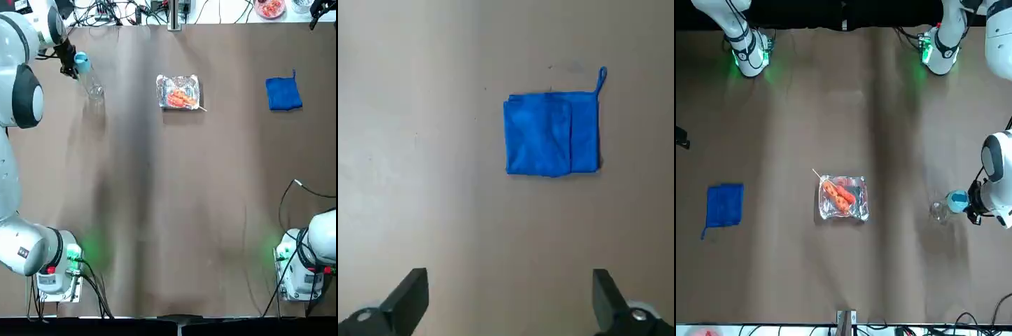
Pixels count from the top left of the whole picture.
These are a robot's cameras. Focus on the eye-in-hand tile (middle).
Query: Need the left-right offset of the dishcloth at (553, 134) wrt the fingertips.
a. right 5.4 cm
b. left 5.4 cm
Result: a.
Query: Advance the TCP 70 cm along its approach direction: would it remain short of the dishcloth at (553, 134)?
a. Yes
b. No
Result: b.
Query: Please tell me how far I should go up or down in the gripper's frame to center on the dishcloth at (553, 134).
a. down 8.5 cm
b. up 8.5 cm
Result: b.
